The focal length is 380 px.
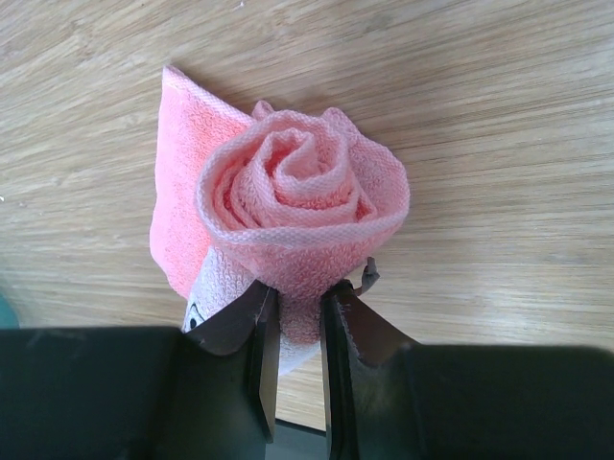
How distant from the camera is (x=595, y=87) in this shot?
10.4 cm

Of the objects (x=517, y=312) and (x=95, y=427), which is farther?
(x=517, y=312)

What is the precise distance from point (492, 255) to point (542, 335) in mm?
43

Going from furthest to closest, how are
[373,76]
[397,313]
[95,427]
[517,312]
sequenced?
[397,313] → [517,312] → [373,76] → [95,427]

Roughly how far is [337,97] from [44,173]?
0.719ft

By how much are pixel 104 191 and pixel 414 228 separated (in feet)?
0.619

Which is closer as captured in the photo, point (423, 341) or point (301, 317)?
point (301, 317)

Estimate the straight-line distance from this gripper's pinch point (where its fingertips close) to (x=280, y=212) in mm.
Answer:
48

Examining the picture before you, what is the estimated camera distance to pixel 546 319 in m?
0.148

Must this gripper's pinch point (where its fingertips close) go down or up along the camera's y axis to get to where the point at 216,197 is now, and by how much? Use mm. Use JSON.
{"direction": "up", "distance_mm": 28}

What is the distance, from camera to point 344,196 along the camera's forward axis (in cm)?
11.3

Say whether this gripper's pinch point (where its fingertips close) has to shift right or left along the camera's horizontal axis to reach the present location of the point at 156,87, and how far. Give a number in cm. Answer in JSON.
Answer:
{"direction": "left", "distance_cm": 6.7}

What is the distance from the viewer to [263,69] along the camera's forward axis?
0.144 m

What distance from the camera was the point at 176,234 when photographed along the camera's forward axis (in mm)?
204

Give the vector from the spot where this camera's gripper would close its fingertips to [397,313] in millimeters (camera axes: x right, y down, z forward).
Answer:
(46, 22, 31)

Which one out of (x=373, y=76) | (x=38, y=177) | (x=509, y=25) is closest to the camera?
(x=509, y=25)

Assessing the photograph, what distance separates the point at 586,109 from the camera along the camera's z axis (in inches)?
4.23

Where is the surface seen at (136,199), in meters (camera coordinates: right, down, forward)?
(-0.102, -0.018, 0.222)

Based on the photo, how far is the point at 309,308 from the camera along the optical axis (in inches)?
4.75

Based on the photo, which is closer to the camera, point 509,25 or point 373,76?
point 509,25

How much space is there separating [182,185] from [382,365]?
0.163 meters

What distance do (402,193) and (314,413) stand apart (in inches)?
7.97

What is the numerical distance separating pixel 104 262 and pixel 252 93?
199 millimetres

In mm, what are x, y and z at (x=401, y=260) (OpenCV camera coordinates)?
(40, 13, 163)

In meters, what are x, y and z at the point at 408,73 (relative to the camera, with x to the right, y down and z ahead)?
(0.033, -0.051, 0.123)

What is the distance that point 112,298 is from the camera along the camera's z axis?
30.6 centimetres

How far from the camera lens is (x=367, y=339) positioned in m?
0.077
